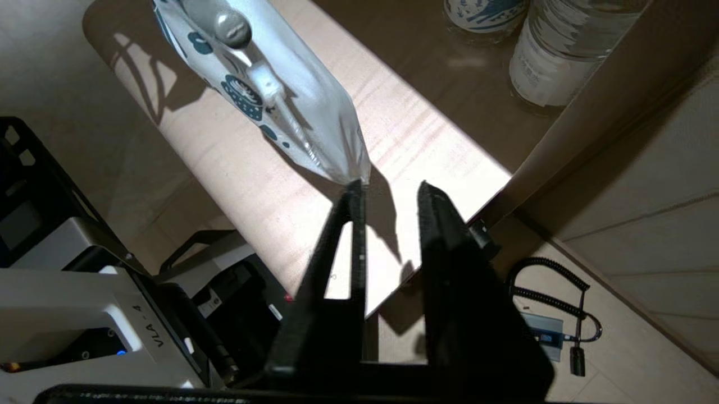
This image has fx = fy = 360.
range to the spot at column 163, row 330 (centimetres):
42.7
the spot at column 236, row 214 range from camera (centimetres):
33.5
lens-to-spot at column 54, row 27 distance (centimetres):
148.1
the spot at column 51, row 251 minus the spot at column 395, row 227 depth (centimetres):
14.6
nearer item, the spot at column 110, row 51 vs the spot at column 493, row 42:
spot at column 493, row 42
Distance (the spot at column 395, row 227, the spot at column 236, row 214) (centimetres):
14.8
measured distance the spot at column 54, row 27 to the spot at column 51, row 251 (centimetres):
155.6
